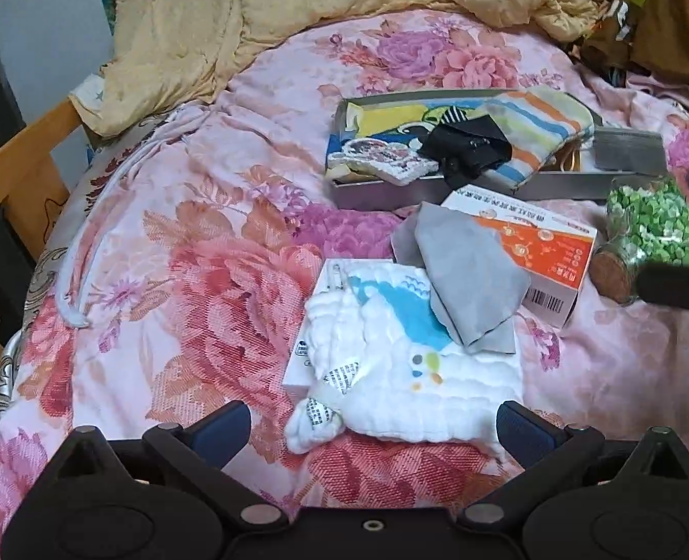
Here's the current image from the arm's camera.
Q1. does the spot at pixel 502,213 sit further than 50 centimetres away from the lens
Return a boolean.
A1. False

